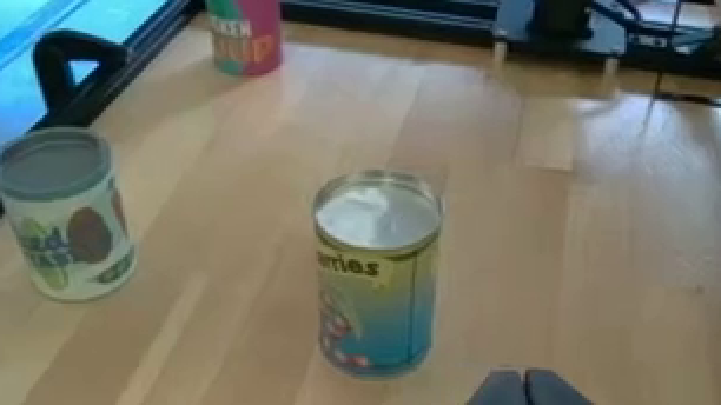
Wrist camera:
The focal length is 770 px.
Does the blue cherry can located at (380,213) stretch wider than 100 millimeters?
=> No
Estimate the actual length of the blue cherry can located at (380,213).
=> About 116 millimeters
